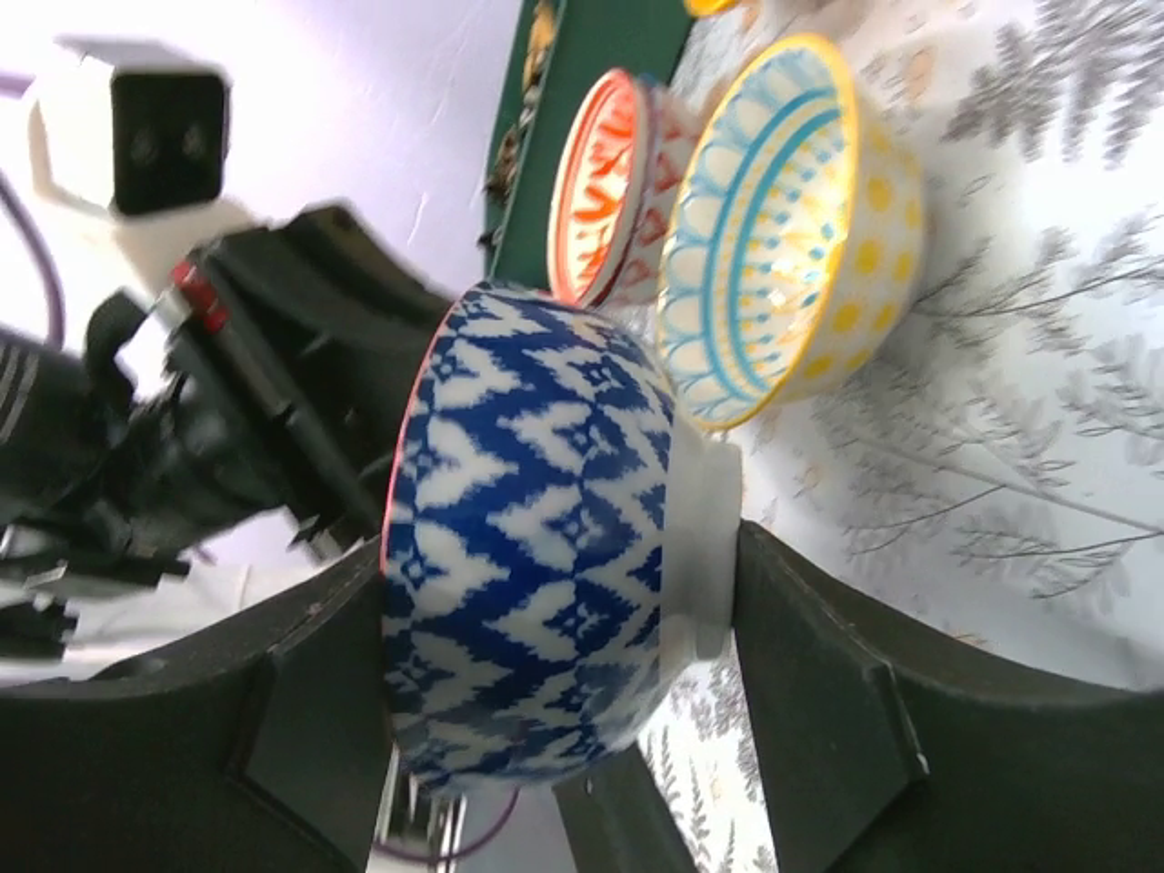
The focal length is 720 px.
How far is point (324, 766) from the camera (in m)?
0.090
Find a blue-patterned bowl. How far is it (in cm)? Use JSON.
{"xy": [564, 513], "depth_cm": 11.8}
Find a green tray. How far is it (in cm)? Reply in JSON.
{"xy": [632, 35], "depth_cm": 44.0}
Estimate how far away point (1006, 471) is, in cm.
18.4
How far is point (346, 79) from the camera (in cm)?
71.6
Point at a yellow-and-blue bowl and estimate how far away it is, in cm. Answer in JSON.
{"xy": [793, 246], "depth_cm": 27.1}
